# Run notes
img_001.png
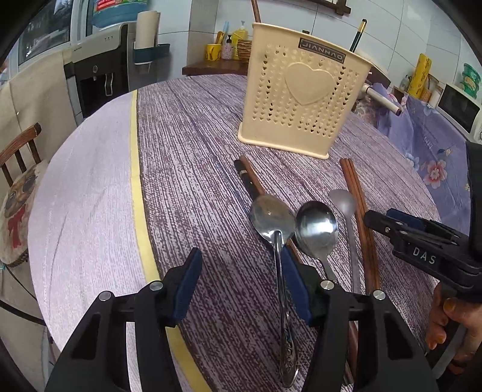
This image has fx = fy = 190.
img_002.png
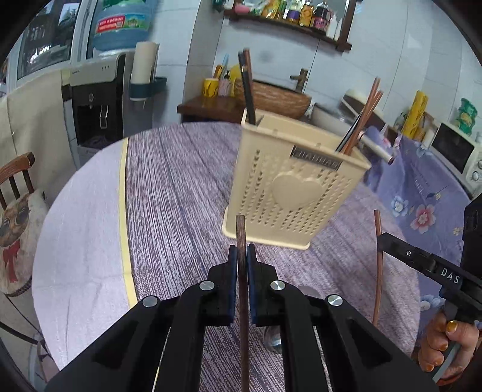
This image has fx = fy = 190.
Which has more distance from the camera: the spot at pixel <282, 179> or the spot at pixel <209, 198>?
spot at pixel <209, 198>

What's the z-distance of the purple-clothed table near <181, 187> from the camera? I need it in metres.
0.300

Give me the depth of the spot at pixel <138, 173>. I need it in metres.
0.298

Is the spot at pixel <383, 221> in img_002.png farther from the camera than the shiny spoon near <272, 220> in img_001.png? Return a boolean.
True

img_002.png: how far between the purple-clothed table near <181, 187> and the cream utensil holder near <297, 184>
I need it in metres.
0.199

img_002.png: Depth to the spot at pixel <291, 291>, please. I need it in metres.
0.072

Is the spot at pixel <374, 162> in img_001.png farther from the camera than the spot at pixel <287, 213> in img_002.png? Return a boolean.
True

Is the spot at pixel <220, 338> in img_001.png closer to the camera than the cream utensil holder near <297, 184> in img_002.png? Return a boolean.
True

